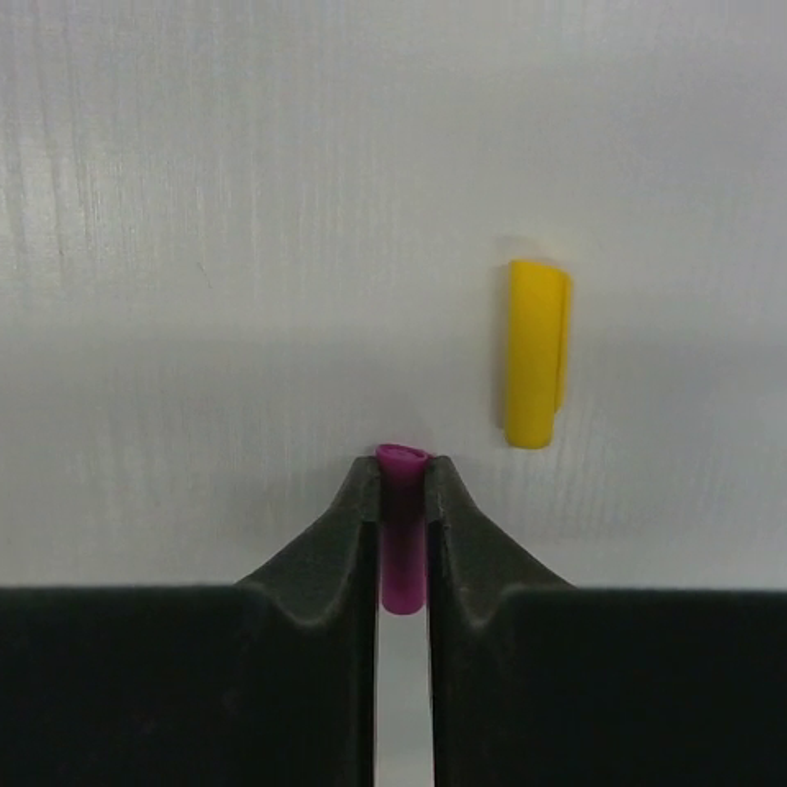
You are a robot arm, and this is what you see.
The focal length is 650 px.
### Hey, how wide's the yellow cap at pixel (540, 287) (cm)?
That'd be about 1.3 centimetres.

